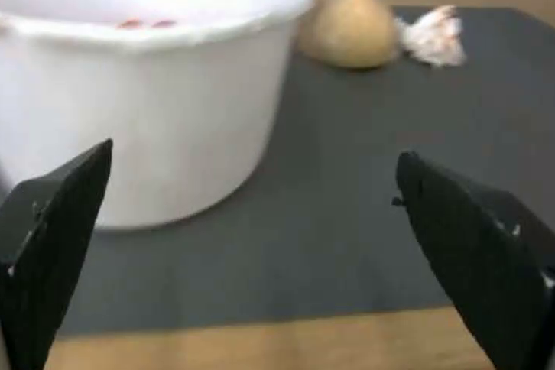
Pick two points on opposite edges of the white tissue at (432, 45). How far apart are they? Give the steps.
Real size ≈ 6.0 cm
Edges: (426, 13), (437, 67)
Size in the image = sqrt((437 - 426)^2 + (67 - 13)^2) = 55 px
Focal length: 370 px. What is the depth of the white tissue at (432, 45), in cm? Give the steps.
Distance = focal length * real size / size in the image = 370 * 6.0 / 55 = 40.4 cm
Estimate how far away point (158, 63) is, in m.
0.133
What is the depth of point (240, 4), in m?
0.283
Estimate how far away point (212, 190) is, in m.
0.201
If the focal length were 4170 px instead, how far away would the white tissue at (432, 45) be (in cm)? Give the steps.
Distance = focal length * real size / size in the image = 4170 * 6.0 / 55 = 454.9 cm
